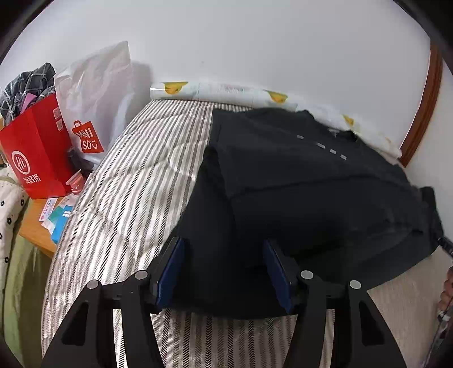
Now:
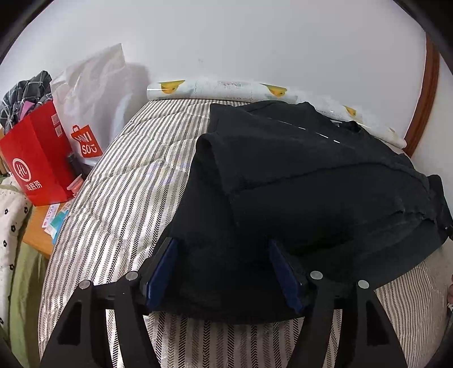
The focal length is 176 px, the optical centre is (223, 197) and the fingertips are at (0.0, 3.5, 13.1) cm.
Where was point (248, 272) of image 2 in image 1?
[247, 273]
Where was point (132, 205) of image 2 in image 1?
[138, 206]
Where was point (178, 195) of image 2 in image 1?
[182, 198]
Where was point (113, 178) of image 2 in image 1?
[118, 178]
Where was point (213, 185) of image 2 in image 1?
[216, 190]
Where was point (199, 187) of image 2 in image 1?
[204, 191]
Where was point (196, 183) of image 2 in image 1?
[201, 187]
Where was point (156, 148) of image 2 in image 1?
[160, 150]
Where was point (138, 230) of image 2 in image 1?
[143, 230]
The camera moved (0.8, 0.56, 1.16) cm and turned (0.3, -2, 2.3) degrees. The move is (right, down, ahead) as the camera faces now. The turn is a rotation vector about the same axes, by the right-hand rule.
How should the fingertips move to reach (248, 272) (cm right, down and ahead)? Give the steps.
Match in image 1: (247, 273)
Lens distortion: small
With the camera's turn undone = (247, 273) rotated by (-0.3, 2, -2.3) degrees = (256, 273)
Disparity in x = 256 - 248 = 8 px, too small to triangulate
Depth by eye: about 11.1 cm
Right of the camera: about 1.7 cm
Down from the camera: about 5.1 cm
From the fingertips = (right, down, depth) - fingertips = (1.7, 5.1, 11.1) - (0.0, 3.5, 13.1) = (1.7, 1.6, -2.0) cm
Between the fingers? maybe
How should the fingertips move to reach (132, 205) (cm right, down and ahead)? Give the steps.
Match in image 1: (138, 206)
Lens distortion: too large to triangulate
Depth by eye: about 15.1 cm
Right of the camera: about -8.7 cm
Down from the camera: about 0.7 cm
From the fingertips = (right, down, depth) - fingertips = (-8.7, 0.7, 15.1) - (0.0, 3.5, 13.1) = (-8.7, -2.8, 2.0) cm
Between the fingers? no
